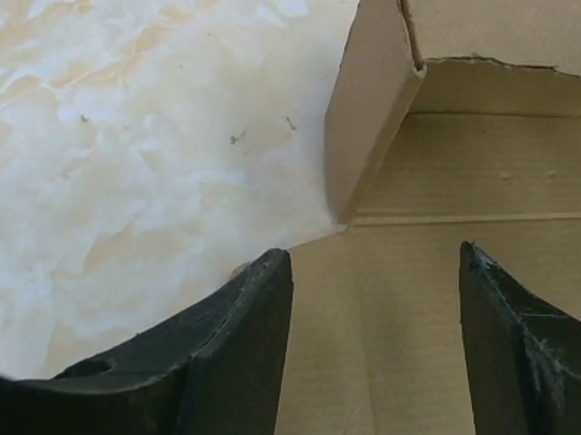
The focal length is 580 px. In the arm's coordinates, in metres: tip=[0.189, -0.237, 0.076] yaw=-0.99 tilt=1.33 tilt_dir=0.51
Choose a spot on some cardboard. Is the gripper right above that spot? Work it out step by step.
Cardboard: at (511, 106)
Where the gripper would land: (327, 315)
Offset right in the image ≈ 0.075 m
Offset up in the image ≈ 0.093 m
Image right, in the arm's axes = (cos(yaw), sin(yaw)) = (cos(-0.99), sin(-0.99)) = (0.549, -0.836)
Image up, in the arm's axes = (-sin(yaw), cos(yaw)) = (0.836, 0.549)
Move = offset right × image right + offset up × image up = 0.075 × (0.549, -0.836) + 0.093 × (0.836, 0.549) = (0.119, -0.012) m
New position = tip + move = (0.189, -0.237) + (0.119, -0.012) = (0.308, -0.249) m
Distance to move = √(0.119² + (-0.012)²) = 0.120 m
Lined up (within 0.02 m)? 0.120 ≥ 0.02, so no
